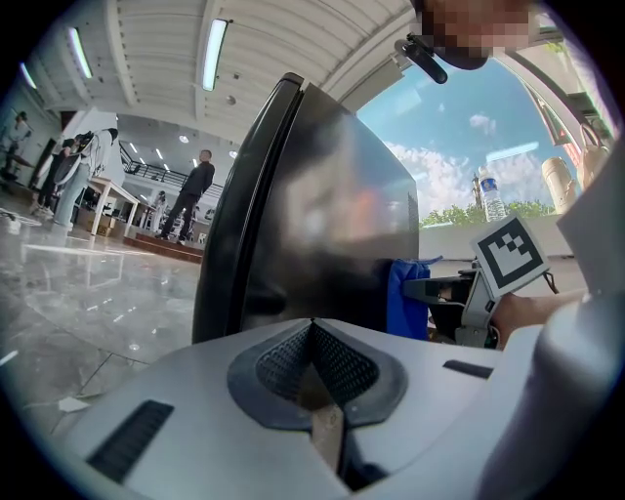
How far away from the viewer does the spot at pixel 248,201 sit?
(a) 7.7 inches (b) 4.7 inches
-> (b)
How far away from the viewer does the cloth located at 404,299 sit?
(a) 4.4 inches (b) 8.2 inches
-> (b)
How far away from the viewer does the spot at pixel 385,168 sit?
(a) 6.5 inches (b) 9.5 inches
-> (b)
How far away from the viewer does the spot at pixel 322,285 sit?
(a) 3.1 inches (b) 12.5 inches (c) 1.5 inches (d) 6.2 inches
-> (d)
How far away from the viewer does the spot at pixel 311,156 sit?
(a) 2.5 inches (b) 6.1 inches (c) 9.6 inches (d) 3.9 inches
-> (b)
